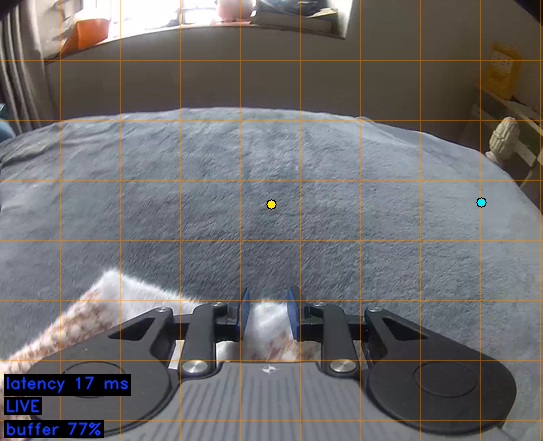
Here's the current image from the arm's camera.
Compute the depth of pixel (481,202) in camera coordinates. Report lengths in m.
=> Approximately 0.269m
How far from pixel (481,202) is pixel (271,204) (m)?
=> Approximately 0.309m
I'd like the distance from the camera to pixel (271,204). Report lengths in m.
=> Approximately 0.222m
